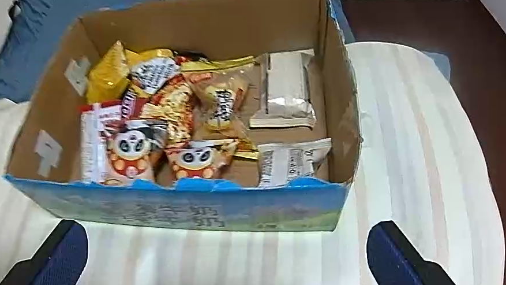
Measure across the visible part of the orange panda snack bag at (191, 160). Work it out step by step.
Actual size: about 6.3 cm
Endpoints: (169, 162), (231, 158)
Size in the image = sqrt((231 - 169)^2 + (162 - 158)^2) = 62 px
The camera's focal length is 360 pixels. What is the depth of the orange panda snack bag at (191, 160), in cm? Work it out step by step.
Depth = focal length * actual size / size in the image = 360 * 6.3 / 62 = 36.6 cm
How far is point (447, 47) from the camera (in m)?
1.537
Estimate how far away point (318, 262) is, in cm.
31.6
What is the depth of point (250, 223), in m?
0.323
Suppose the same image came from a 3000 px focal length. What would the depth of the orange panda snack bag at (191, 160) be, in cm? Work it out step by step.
Depth = focal length * actual size / size in the image = 3000 * 6.3 / 62 = 304.8 cm
